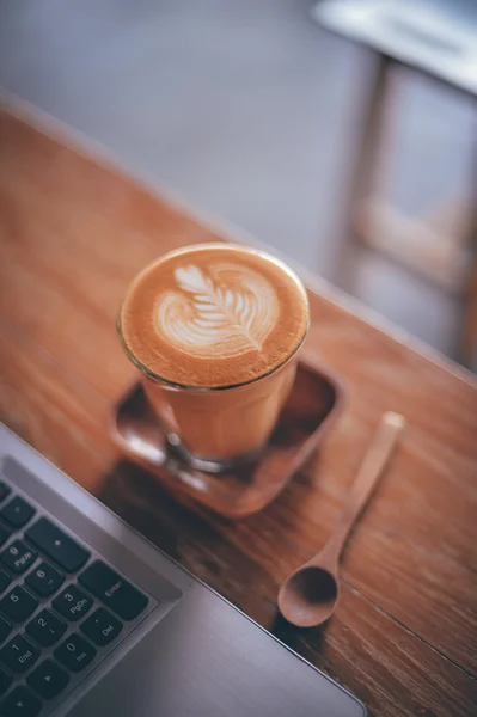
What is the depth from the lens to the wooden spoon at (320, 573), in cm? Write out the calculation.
Edge pixels: (405, 421), (286, 621)
Real span across the line of sight ≈ 16.7 cm
Span in pixels = √((405 − 286)² + (621 − 421)²) = 233 px
Focal length ≈ 650 px
Distance = focal length × real span ÷ span in pixels = 650 × 16.7 ÷ 233 = 46.6 cm
